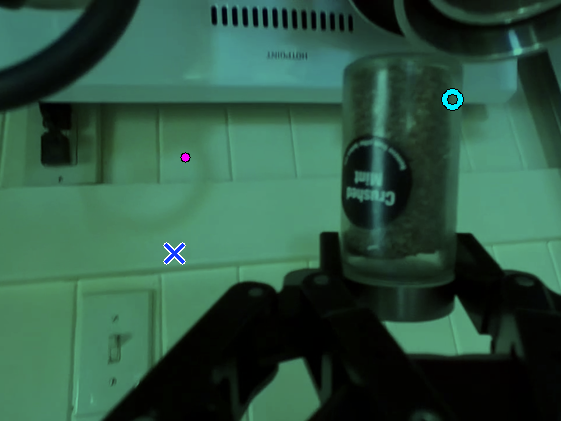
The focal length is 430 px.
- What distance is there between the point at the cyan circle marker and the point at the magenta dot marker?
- about 17.0 inches
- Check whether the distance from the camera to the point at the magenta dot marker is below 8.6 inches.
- no
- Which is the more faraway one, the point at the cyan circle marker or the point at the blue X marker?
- the point at the blue X marker
